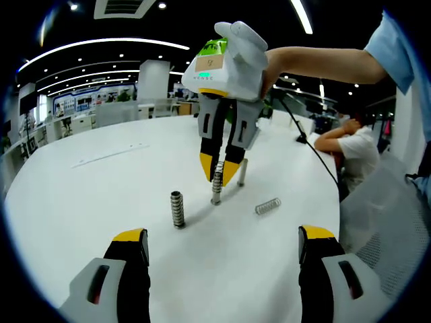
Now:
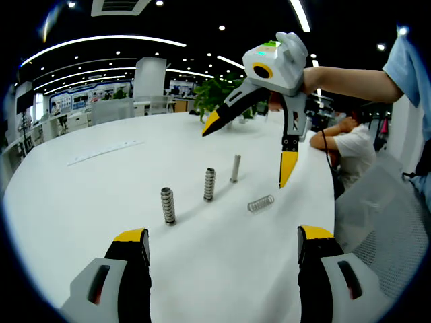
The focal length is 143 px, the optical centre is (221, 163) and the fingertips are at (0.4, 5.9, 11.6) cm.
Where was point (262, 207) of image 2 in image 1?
[269, 210]
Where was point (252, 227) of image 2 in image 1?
[258, 230]
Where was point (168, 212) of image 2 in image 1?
[177, 216]
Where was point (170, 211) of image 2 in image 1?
[179, 214]
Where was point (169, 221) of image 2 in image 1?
[178, 224]
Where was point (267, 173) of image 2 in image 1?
[273, 177]
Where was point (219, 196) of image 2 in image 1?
[226, 199]
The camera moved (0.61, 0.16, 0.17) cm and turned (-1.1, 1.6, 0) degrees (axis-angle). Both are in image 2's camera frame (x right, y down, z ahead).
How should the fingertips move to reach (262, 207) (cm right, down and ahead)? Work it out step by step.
Match in image 1: (269, 210)
Lens distortion: small
Corrected for the turn = (269, 210) rotated by (1.1, -1.6, 0) degrees = (264, 207)
Disparity in x = 264 - 262 = 2 px, too small to triangulate
Estimated depth ~ 23.4 cm
Right of the camera ~ 7.2 cm
Down from the camera ~ 7.7 cm
Offset = (right, down, depth) - fingertips = (7.2, 7.7, 23.4) - (0.4, 5.9, 11.6) = (6.8, 1.8, 11.8) cm
Is that point where the fingertips would close? no
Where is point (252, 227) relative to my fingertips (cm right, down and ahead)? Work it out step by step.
Match in image 1: (258, 230)
Lens distortion: small
Corrected for the turn = (258, 230) rotated by (1.1, -1.6, 0) degrees = (253, 226)
Disparity in x = 253 - 252 = 1 px, too small to triangulate
Estimated depth ~ 19.5 cm
Right of the camera ~ 4.6 cm
Down from the camera ~ 9.5 cm
Offset = (right, down, depth) - fingertips = (4.6, 9.5, 19.5) - (0.4, 5.9, 11.6) = (4.2, 3.6, 7.9) cm
Is that point where the fingertips would close? no
